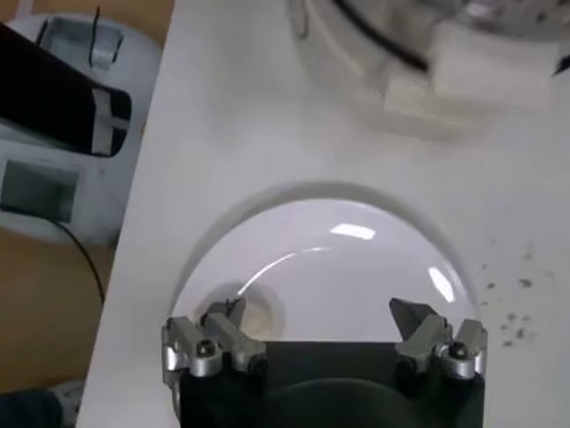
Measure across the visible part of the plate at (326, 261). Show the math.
True size ≈ 26.8 cm
Opposite edges: (194, 267), (456, 271)
Size in pixels = sqrt((456 - 194)^2 + (271 - 267)^2) = 262 px
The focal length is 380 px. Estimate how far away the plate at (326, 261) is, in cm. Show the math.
Depth = focal length * true size / size in pixels = 380 * 26.8 / 262 = 38.9 cm
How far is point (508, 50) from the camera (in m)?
0.237
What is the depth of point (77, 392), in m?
1.012
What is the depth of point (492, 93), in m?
0.242
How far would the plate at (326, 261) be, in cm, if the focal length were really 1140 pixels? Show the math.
Depth = focal length * true size / size in pixels = 1140 * 26.8 / 262 = 116.6 cm
